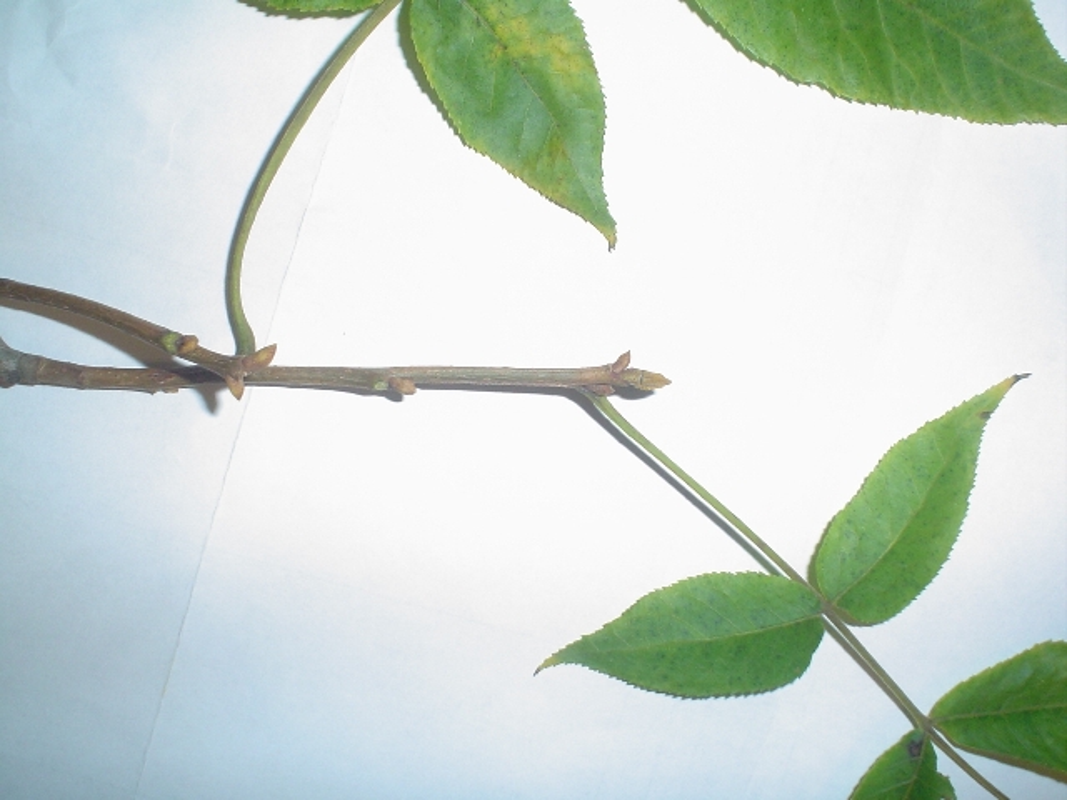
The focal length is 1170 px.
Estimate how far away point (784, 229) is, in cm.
24.3
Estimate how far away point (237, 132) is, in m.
0.235
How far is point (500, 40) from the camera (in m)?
0.198
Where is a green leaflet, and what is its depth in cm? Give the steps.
Location: (707, 637)
Opposite edges: (537, 670), (821, 624)
Size in pixels = √((821 - 537)² + (670 - 624)²) = 288 px
True size ≈ 5.2 cm
Distance = focal length · true size / size in pixels = 1170 · 5.2 / 288 = 21.1 cm
